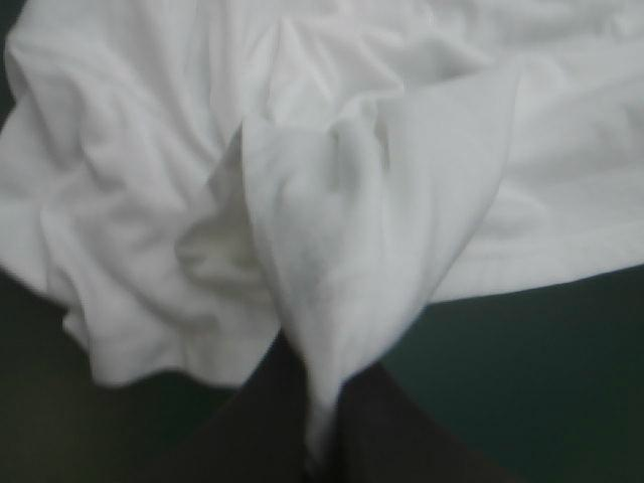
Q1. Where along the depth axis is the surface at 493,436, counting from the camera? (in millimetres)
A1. 276

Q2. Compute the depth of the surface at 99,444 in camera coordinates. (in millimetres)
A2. 246

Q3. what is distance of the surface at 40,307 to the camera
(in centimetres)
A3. 24.5

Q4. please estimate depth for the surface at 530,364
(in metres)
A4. 0.281

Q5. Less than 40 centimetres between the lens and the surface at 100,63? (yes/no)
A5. Yes

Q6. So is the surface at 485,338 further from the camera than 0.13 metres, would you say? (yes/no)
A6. Yes

